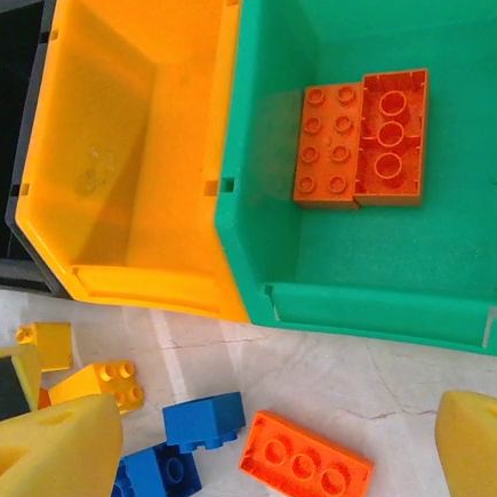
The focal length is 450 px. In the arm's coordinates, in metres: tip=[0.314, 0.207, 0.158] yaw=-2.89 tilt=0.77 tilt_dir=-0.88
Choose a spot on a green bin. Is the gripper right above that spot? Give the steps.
Green bin: pixel (378, 309)
Where the gripper would land: (388, 374)
Error right in the image ≈ 0.005 m, ignoring height (the point only appears left of the landing spot because of the viewpoint)
Error up in the image ≈ 0.029 m
Image right, in the arm's axes = (cos(yaw), sin(yaw)) = (cos(-2.89), sin(-2.89)) = (-0.969, -0.249)
Image up, in the arm's axes = (-sin(yaw), cos(yaw)) = (0.249, -0.969)
Move = error right · image right + error up · image up = 0.005 · (-0.969, -0.249) + 0.029 · (0.249, -0.969) = (0.002, -0.029) m
Goal = tip + move = (0.314, 0.207) + (0.002, -0.029) = (0.316, 0.178) m
Length of the move = √(0.002² + (-0.029)²) = 0.029 m
Lined up (within 0.02 m)? 0.029 ≥ 0.02, so no
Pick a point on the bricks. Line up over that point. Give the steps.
Bricks: pixel (305, 465)
Where the gripper would land: (388, 374)
Error right in the image ≈ -0.042 m
Error up in the image ≈ -0.045 m
Image right, in the arm's axes = (cos(yaw), sin(yaw)) = (cos(-2.89), sin(-2.89)) = (-0.969, -0.249)
Image up, in the arm's axes = (-sin(yaw), cos(yaw)) = (0.249, -0.969)
Move = error right · image right + error up · image up = -0.042 · (-0.969, -0.249) + (-0.045) · (0.249, -0.969) = (0.029, 0.054) m
Goal = tip + move = (0.314, 0.207) + (0.029, 0.054) = (0.343, 0.261) m
Length of the move = √(0.029² + 0.054²) = 0.061 m
Lined up before the move (within 0.02 m)? 0.061 ≥ 0.02, so no
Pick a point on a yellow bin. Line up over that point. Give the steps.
Yellow bin: pixel (115, 143)
Where the gripper would land: (388, 374)
Error right in the image ≈ -0.154 m
Error up in the image ≈ 0.141 m
Image right, in the arm's axes = (cos(yaw), sin(yaw)) = (cos(-2.89), sin(-2.89)) = (-0.969, -0.249)
Image up, in the arm's axes = (-sin(yaw), cos(yaw)) = (0.249, -0.969)
Move = error right · image right + error up · image up = -0.154 · (-0.969, -0.249) + 0.141 · (0.249, -0.969) = (0.184, -0.098) m
Goal = tip + move = (0.314, 0.207) + (0.184, -0.098) = (0.498, 0.109) m
Length of the move = √(0.184² + (-0.098)²) = 0.208 m
Lined up before the move (within 0.02 m)? 0.208 ≥ 0.02, so no
